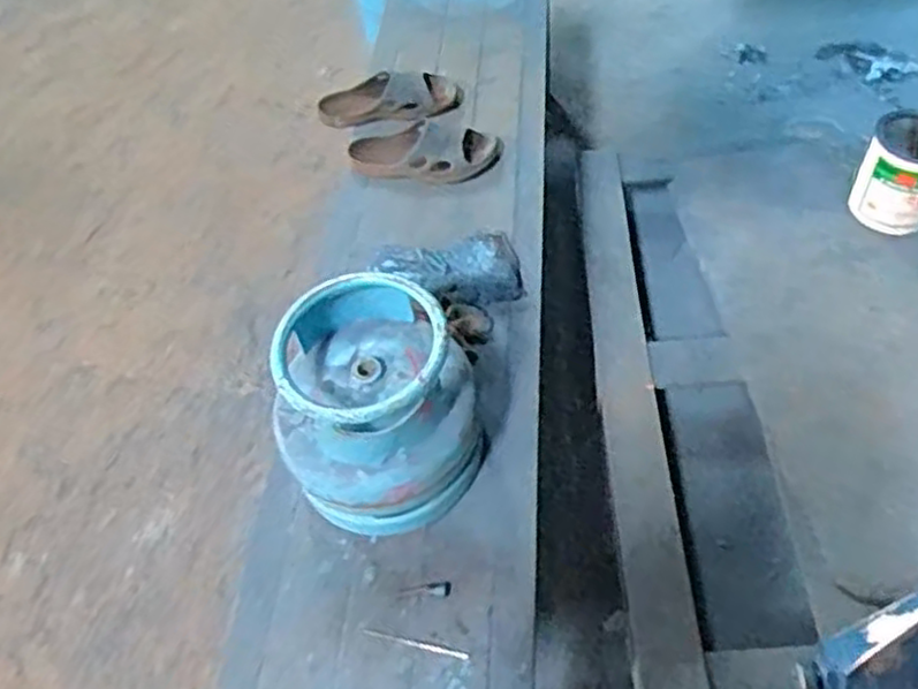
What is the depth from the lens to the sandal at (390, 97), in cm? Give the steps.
Edge pixels: (318, 105), (462, 89)
Physical span parallel to the image plane ≈ 27.9 cm
Span in the image = √((462 − 318)² + (105 − 89)²) = 145 px
Focal length ≈ 810 px
Distance = focal length × physical span / span in the image = 810 × 27.9 / 145 = 155.9 cm
